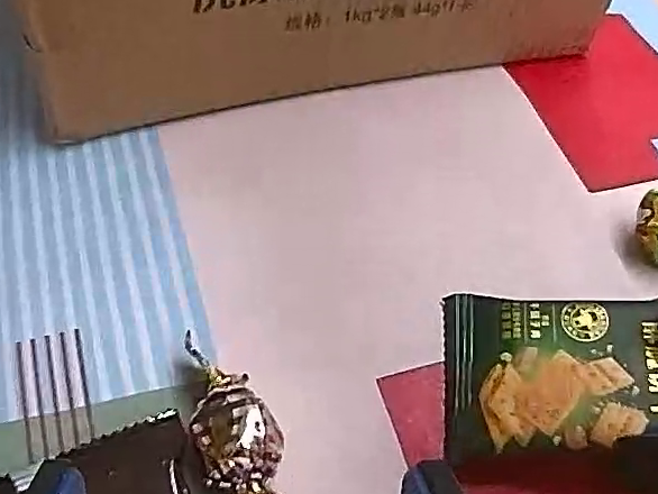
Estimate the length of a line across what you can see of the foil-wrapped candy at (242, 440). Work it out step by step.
Real span ≈ 2.1 cm
Endpoints: (197, 452), (281, 431)
Span in the image = √((281 − 197)² + (452 − 431)²) = 87 px
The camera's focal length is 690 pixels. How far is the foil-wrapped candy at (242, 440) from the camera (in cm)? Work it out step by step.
Depth = focal length × real span ÷ span in the image = 690 × 2.1 ÷ 87 = 16.7 cm
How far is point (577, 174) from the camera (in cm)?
23.2
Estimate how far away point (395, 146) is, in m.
0.237
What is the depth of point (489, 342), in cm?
18.4
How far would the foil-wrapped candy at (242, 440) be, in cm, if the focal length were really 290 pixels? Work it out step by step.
Depth = focal length × real span ÷ span in the image = 290 × 2.1 ÷ 87 = 7.0 cm
